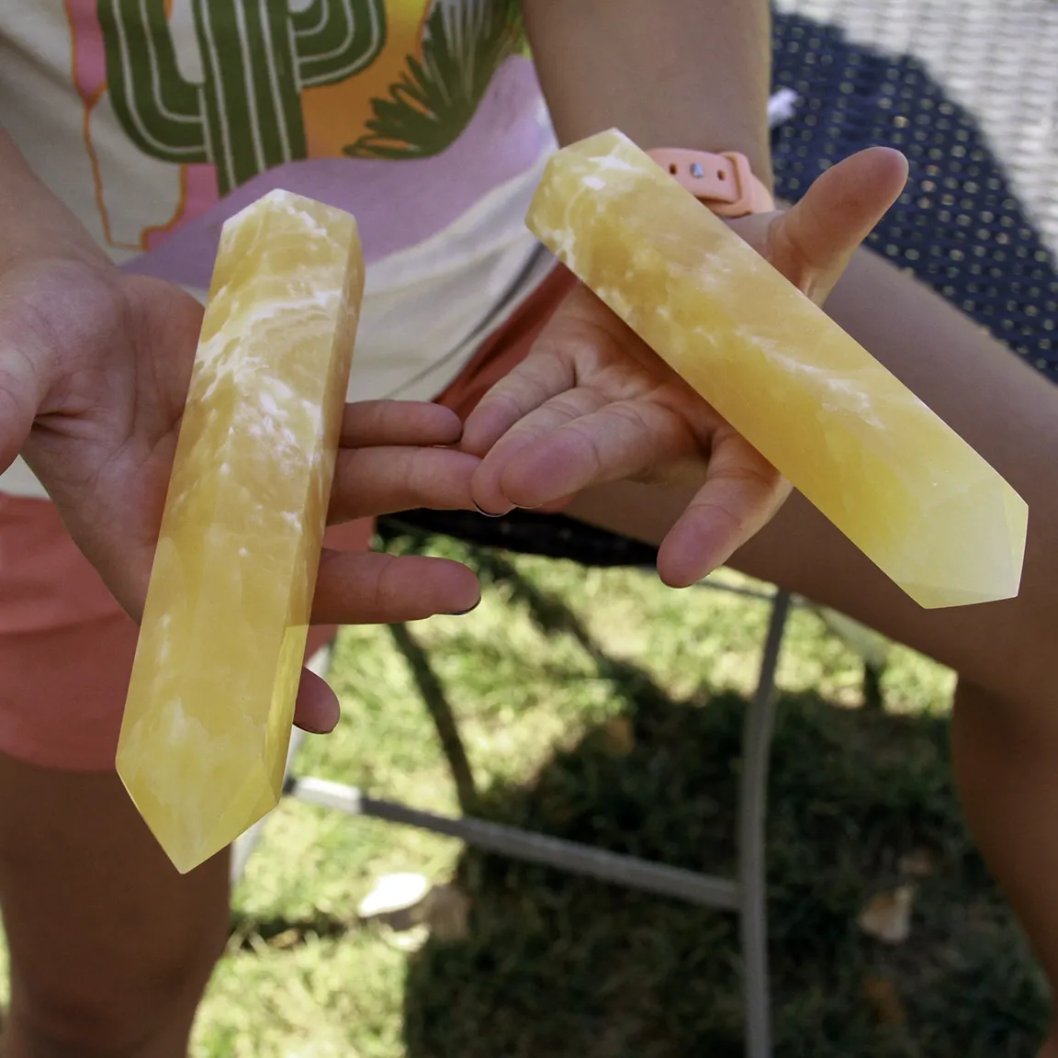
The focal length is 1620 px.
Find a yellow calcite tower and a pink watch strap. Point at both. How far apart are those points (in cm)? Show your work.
Yellow calcite tower: pixel (244, 530), depth ~ 43.8 cm
Pink watch strap: pixel (717, 180), depth ~ 52.6 cm
Difference across the image ~ 17.8 cm
Depth difference = 52.6 - 43.8 = 8.8 cm
Straight-line distance = sqrt(difference across the image**2 + depth difference**2) = sqrt(17.8**2 + 8.8**2) = 19.9 cm
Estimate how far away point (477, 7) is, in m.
0.553
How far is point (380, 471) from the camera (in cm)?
46.3
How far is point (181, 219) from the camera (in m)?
0.557
